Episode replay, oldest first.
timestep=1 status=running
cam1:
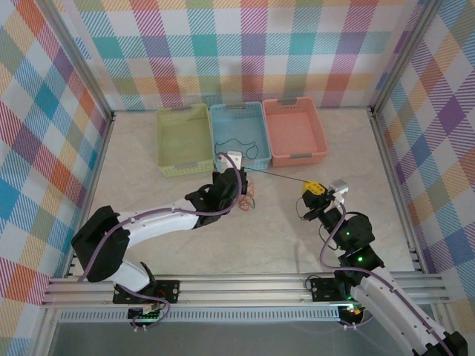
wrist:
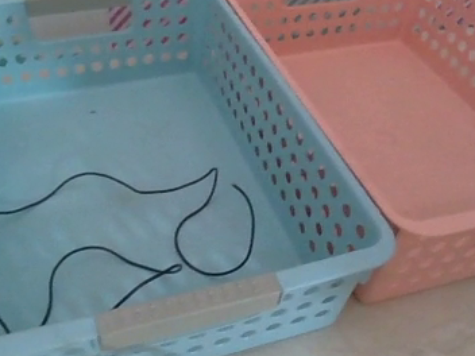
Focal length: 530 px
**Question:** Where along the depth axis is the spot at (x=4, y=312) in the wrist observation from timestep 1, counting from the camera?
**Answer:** Close to 29.1 cm.

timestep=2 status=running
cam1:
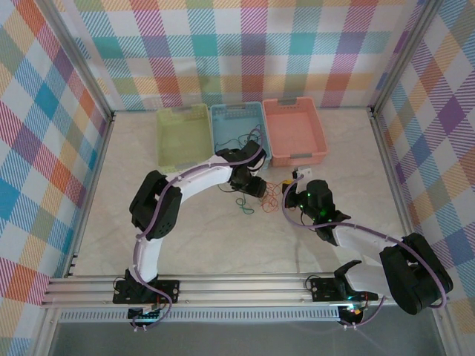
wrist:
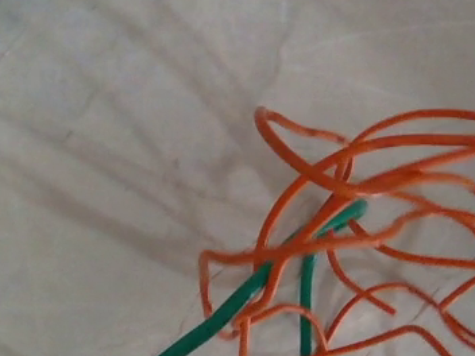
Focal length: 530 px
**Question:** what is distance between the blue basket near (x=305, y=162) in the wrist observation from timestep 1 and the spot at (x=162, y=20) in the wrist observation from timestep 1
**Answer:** Approximately 20.1 cm.

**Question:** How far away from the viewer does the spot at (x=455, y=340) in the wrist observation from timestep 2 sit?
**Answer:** About 16.2 cm from the camera.

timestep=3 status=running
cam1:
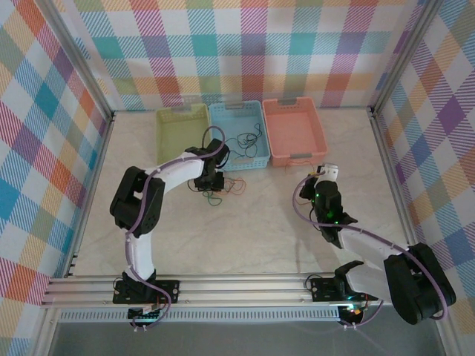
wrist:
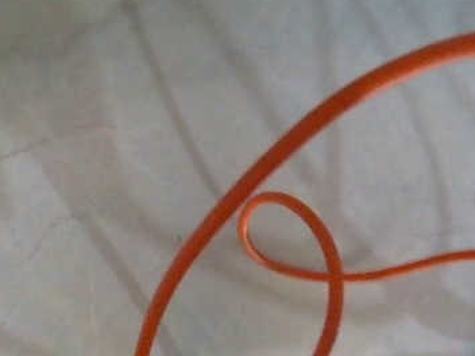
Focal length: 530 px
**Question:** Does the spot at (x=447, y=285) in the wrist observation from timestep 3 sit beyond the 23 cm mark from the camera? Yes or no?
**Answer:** No.

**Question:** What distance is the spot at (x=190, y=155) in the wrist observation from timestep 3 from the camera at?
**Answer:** About 9.8 cm.

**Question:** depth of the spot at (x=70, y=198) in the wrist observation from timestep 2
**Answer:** I'd say 12.9 cm.

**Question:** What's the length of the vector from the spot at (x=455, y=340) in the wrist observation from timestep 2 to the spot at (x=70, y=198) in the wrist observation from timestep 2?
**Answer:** ~12.1 cm

